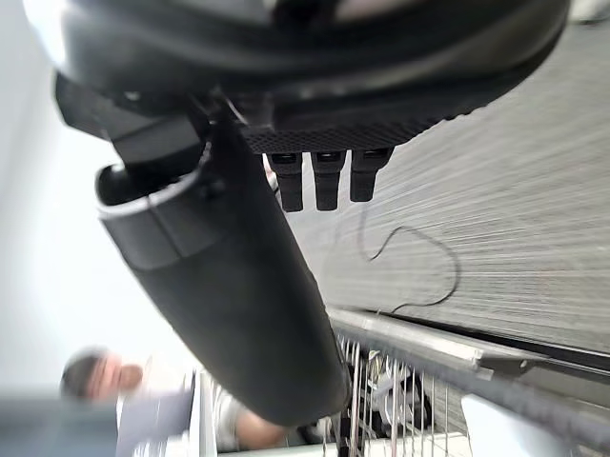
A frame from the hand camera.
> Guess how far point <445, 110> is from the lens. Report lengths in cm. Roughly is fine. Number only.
5
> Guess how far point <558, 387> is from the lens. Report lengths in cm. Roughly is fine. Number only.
14
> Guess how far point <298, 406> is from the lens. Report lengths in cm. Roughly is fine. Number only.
8
